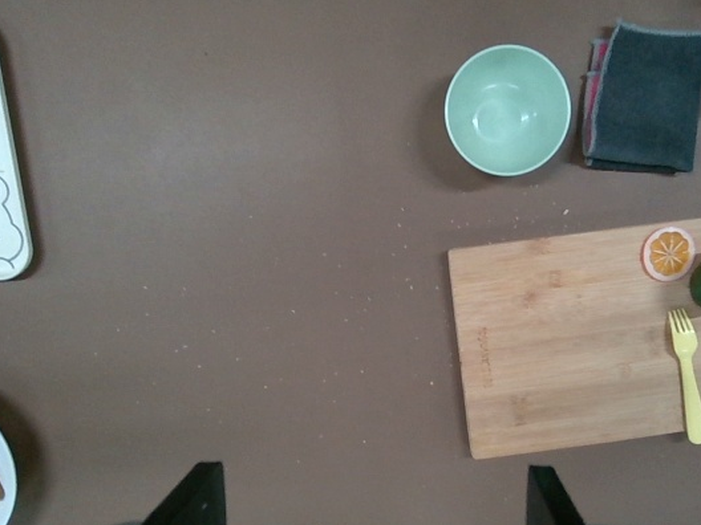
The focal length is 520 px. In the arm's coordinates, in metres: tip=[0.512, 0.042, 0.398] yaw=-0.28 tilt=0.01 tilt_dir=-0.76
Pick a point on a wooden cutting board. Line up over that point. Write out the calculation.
Wooden cutting board: at (568, 362)
Where the gripper would land: (397, 301)
Offset right in the picture ≈ 0.188 m
Offset up in the picture ≈ -0.070 m
Picture right, in the arm's axes = (cos(yaw), sin(yaw)) = (cos(-0.28), sin(-0.28)) = (0.961, -0.276)
Picture up, in the arm's axes = (-sin(yaw), cos(yaw)) = (0.276, 0.961)
Move = offset right × picture right + offset up × picture up = 0.188 × (0.961, -0.276) + (-0.070) × (0.276, 0.961) = (0.161, -0.119) m
Target = tip + move = (0.512, 0.042) + (0.161, -0.119) = (0.673, -0.077) m
Distance to move = √(0.161² + (-0.119)²) = 0.200 m
Lined up before moving (within 0.02 m)? 0.200 ≥ 0.02, so no
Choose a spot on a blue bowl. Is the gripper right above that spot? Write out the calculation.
Blue bowl: at (507, 106)
Where the gripper would land: (397, 301)
Offset right in the picture ≈ 0.116 m
Offset up in the picture ≈ 0.201 m
Picture right, in the arm's axes = (cos(yaw), sin(yaw)) = (cos(-0.28), sin(-0.28)) = (0.961, -0.276)
Picture up, in the arm's axes = (-sin(yaw), cos(yaw)) = (0.276, 0.961)
Move = offset right × picture right + offset up × picture up = 0.116 × (0.961, -0.276) + 0.201 × (0.276, 0.961) = (0.167, 0.161) m
Target = tip + move = (0.512, 0.042) + (0.167, 0.161) = (0.679, 0.203) m
Distance to move = √(0.167² + 0.161²) = 0.232 m
Lined up (within 0.02 m)? 0.232 ≥ 0.02, so no
